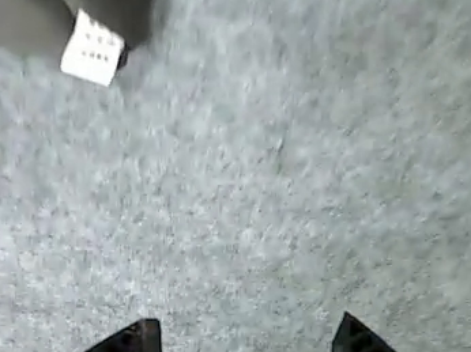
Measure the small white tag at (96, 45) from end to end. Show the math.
True size ≈ 1.3 cm
Edges: (85, 79), (103, 26)
Size in the image = √((103 − 85)² + (79 − 26)²) = 56 px
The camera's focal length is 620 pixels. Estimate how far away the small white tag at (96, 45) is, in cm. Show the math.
Depth = focal length × true size ÷ size in the image = 620 × 1.3 ÷ 56 = 14.4 cm
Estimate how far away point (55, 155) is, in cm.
18.8
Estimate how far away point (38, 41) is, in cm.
15.1
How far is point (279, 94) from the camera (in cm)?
17.8
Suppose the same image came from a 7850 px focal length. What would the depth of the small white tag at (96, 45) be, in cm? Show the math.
Depth = focal length × true size ÷ size in the image = 7850 × 1.3 ÷ 56 = 182.2 cm
